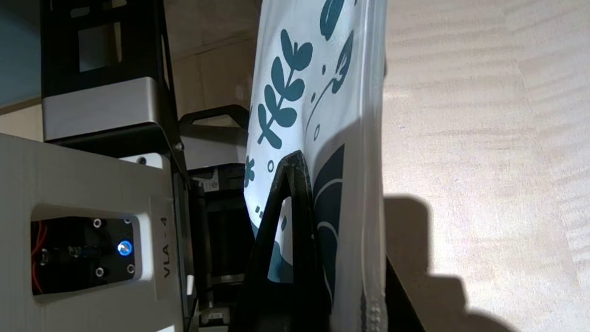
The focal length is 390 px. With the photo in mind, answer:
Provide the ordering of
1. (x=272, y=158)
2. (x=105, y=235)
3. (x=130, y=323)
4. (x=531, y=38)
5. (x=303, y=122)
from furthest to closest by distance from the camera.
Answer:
(x=105, y=235), (x=130, y=323), (x=531, y=38), (x=272, y=158), (x=303, y=122)

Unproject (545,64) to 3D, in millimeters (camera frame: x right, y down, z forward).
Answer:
(150, -61, 243)

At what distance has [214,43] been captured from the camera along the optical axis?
1.242 m

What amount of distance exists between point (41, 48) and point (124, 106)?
0.151 m

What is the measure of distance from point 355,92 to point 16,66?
135.8 centimetres

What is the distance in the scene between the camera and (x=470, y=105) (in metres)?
0.248

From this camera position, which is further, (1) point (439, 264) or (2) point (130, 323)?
(2) point (130, 323)

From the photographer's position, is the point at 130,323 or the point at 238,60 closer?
the point at 130,323

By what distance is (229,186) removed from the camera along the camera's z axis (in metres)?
0.892

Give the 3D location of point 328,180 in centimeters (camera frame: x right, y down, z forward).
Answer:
(0.8, 0.3, 9.0)

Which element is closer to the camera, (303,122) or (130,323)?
(303,122)

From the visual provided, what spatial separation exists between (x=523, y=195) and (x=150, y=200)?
31.3 centimetres

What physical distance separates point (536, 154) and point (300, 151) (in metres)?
0.180

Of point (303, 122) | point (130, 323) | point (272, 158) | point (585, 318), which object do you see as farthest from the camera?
point (130, 323)

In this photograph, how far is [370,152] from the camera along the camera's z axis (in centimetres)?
7.8

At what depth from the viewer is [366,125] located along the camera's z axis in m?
0.079

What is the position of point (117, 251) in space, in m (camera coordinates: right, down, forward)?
(-0.201, 0.096, 0.428)

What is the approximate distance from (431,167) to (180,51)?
1188mm

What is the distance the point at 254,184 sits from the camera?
15.6 cm

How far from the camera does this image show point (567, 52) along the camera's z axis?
24.1 centimetres

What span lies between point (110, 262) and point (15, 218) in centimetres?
22.8

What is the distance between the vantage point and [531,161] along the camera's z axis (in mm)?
236

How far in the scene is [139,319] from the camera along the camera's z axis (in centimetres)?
32.8
